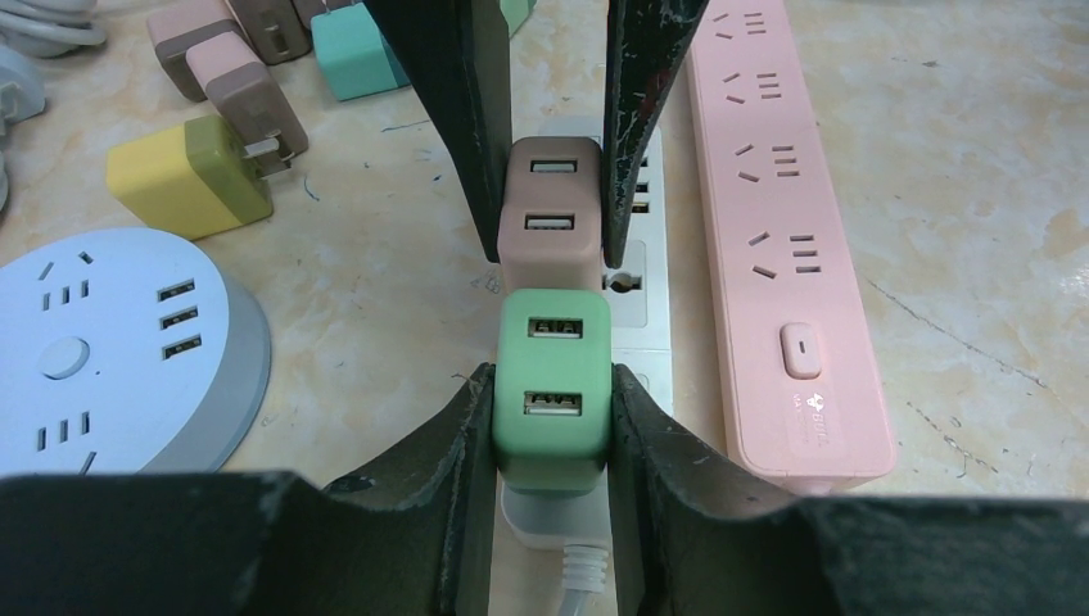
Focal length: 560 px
Quick check: width of the green plug near (x=554, y=366)? [millimeters] Roughly is fine.
25
camera to the white power strip near (x=138, y=352) distance pls
[millimeters] Roughly is fine.
181
What's the overall length of the green plug near (x=554, y=366)? [millimeters] Roughly is fine.
46
Checking: how far is the green plug near (x=554, y=366) from the white power strip near (x=138, y=352)? [millimeters] Roughly is fine.
150
